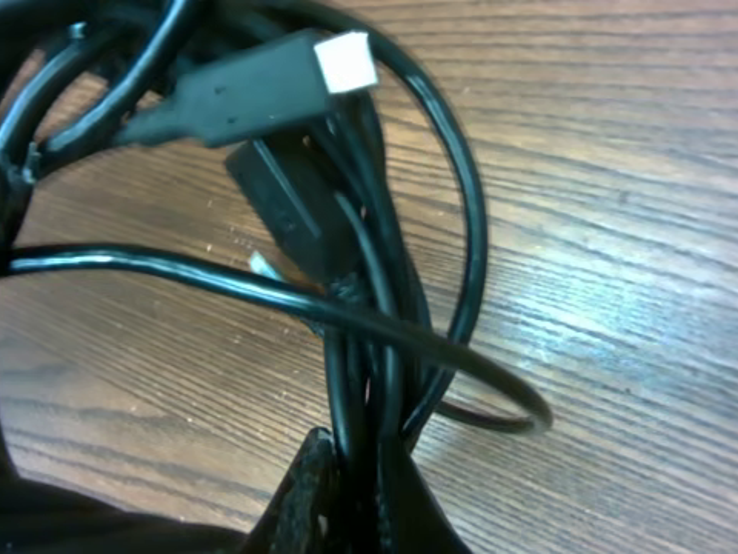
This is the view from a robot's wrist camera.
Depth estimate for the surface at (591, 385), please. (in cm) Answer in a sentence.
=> In this image, the depth of the surface at (591, 385) is roughly 17.7 centimetres.
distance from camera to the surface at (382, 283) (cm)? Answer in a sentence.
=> Along the camera's viewing axis, the surface at (382, 283) is 9.8 centimetres out.
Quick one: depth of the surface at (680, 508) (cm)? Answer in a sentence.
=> The surface at (680, 508) lies at roughly 16.1 centimetres from the camera.
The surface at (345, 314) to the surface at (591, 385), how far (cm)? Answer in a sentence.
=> Between the surface at (345, 314) and the surface at (591, 385), the distance is 12.8 centimetres.
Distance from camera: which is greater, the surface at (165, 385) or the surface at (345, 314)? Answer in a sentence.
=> In terms of distance to the camera, between the surface at (165, 385) and the surface at (345, 314) the larger belongs to the surface at (165, 385).
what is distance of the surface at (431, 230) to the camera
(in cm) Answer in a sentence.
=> The surface at (431, 230) is at a depth of 20.8 centimetres.
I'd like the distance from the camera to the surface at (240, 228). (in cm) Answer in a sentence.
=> The camera is separated from the surface at (240, 228) by 23.8 centimetres.
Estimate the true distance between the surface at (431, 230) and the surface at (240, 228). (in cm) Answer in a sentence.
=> As the crow flies, the surface at (431, 230) to the surface at (240, 228) is 9.2 centimetres.
